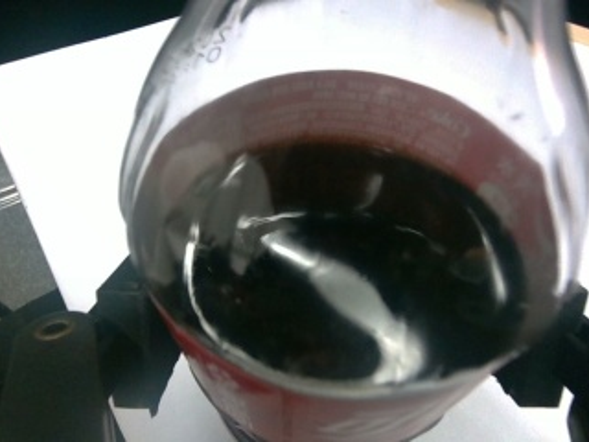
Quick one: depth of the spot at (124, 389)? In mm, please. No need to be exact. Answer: 74 millimetres
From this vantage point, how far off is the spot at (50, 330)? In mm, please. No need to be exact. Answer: 67 millimetres
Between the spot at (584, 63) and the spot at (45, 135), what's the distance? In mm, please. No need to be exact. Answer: 484 millimetres
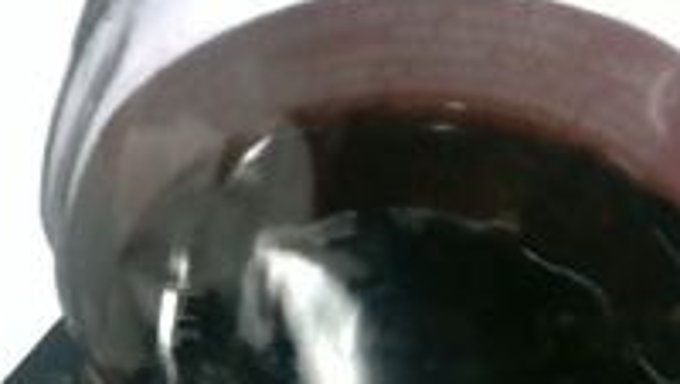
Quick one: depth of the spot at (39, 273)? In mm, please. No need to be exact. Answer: 249 millimetres
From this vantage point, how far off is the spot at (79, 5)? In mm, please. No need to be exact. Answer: 379 millimetres
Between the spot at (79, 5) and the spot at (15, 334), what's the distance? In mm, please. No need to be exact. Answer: 204 millimetres
